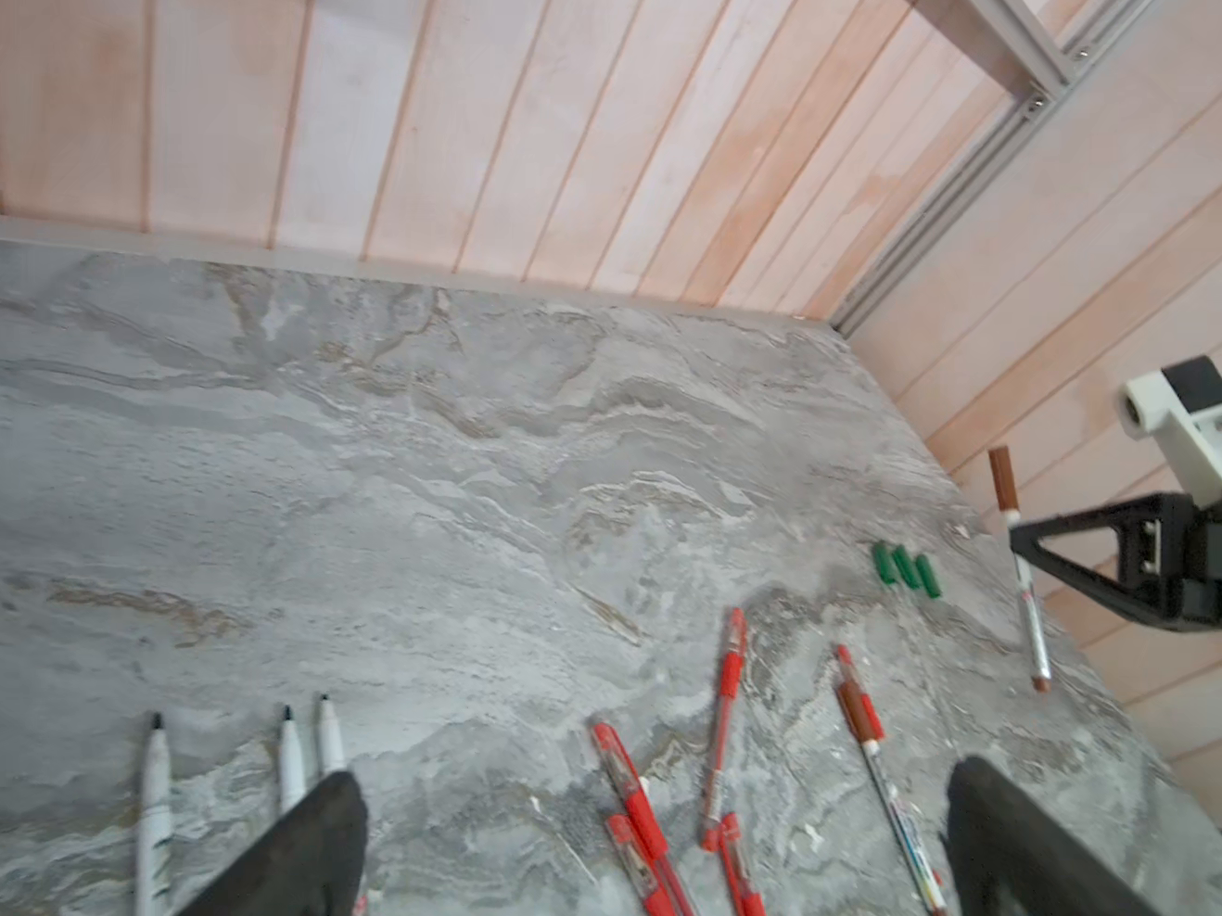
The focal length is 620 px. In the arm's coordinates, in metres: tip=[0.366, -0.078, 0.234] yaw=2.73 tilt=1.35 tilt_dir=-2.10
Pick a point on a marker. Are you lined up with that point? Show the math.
Marker: pixel (157, 760)
Where the gripper would land if it went straight down: below the picture
Gap right in the picture ≈ -0.096 m
Gap up in the picture ≈ 0.061 m
Picture right, in the arm's axes = (cos(yaw), sin(yaw)) = (cos(2.73), sin(2.73)) = (-0.916, 0.400)
Picture up, in the arm's axes = (-sin(yaw), cos(yaw)) = (-0.400, -0.916)
Move = gap right × picture right + gap up × picture up = -0.096 × (-0.916, 0.400) + 0.061 × (-0.400, -0.916) = (0.064, -0.094) m
New position = tip + move = (0.366, -0.078) + (0.064, -0.094) = (0.430, -0.172) m
Distance to move = √(0.064² + (-0.094)²) = 0.114 m
Lined up (within 0.02 m)? 0.114 ≥ 0.02, so no
